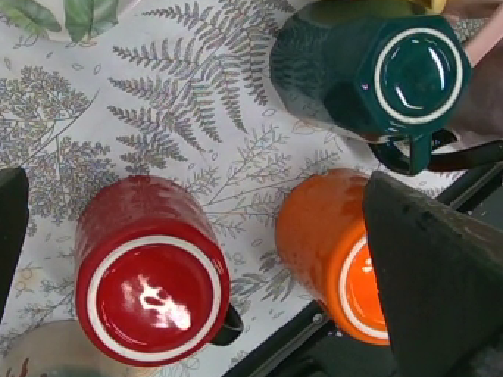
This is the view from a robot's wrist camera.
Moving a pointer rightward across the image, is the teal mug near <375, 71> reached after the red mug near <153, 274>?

yes

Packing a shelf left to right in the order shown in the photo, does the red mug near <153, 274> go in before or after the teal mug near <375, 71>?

before

